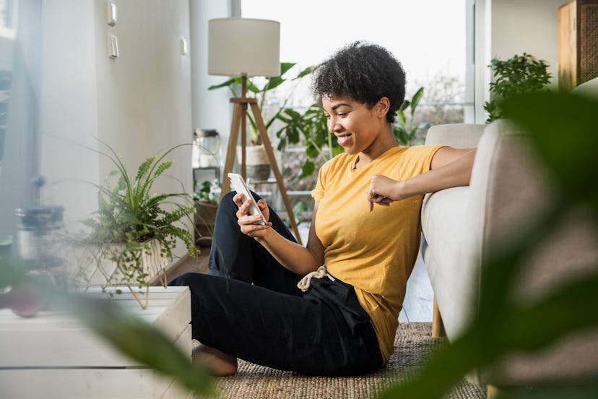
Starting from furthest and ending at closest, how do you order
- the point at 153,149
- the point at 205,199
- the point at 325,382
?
the point at 205,199 > the point at 153,149 > the point at 325,382

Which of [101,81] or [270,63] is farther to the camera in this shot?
[270,63]

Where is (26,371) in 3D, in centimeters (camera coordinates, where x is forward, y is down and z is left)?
(64, 15, 23)

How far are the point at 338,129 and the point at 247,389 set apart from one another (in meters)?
0.72

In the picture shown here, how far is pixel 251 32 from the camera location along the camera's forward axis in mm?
4184

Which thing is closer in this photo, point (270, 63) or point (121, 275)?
point (121, 275)

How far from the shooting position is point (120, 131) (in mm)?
3188

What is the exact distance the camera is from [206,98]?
19.3 ft

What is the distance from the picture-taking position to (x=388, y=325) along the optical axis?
6.43ft

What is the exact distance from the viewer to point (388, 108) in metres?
2.07

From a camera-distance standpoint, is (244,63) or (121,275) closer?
(121,275)

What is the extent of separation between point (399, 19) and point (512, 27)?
3.00ft

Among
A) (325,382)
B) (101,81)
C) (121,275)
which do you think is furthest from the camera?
(101,81)

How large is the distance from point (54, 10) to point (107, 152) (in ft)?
1.89

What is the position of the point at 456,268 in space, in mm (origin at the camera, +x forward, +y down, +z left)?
(1338, 124, -282)

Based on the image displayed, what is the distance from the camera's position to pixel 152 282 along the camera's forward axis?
3461mm

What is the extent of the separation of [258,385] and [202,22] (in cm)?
431

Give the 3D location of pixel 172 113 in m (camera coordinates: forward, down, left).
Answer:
(4.19, -0.48, 0.71)

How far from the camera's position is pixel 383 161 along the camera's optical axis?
2045 mm

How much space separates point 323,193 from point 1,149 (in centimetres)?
109

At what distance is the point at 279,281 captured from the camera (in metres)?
2.16

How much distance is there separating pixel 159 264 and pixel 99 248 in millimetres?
160

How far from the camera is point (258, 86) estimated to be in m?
6.05
